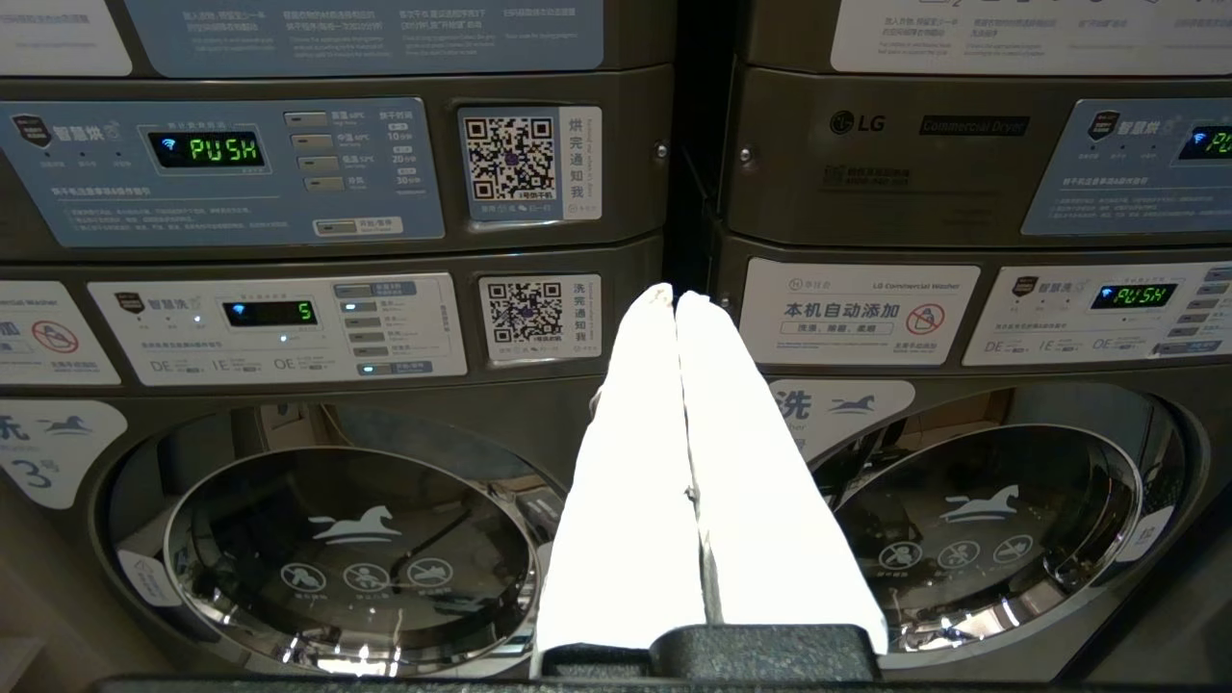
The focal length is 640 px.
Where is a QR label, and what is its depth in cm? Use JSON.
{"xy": [541, 309], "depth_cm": 54.5}
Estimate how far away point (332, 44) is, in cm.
39.9
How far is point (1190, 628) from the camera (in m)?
0.934
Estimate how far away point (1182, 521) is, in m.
0.805
